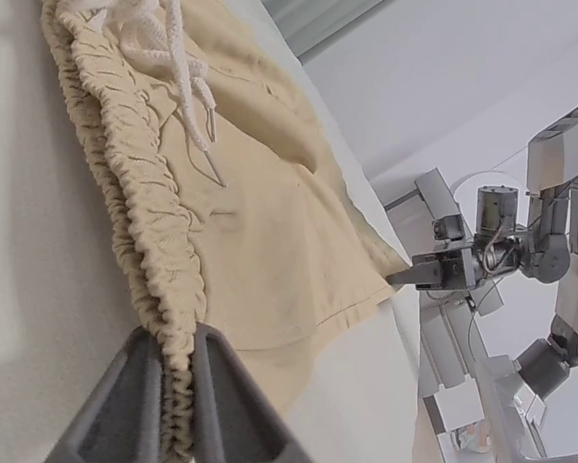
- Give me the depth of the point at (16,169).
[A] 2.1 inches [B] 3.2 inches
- B
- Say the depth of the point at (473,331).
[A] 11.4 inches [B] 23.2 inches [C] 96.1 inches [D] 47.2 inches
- C
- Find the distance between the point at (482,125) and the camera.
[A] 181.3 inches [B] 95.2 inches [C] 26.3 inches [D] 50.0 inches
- B
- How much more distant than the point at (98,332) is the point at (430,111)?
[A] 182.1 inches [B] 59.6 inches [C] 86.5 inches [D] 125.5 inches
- C
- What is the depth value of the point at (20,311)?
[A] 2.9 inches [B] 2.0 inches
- A
